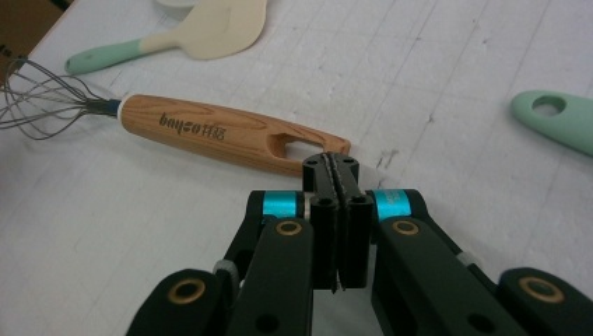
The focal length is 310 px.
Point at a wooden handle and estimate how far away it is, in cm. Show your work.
Position in the image: (239, 136)
Opposite edges: (227, 160), (238, 110)
Size in pixels = √((238 - 227)² + (160 - 110)²) = 51 px
Real size ≈ 2.1 cm
Distance = focal length × real size / size in pixels = 310 × 2.1 / 51 = 12.8 cm
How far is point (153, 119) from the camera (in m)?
0.14
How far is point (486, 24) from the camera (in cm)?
11.6
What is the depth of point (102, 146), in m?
0.19
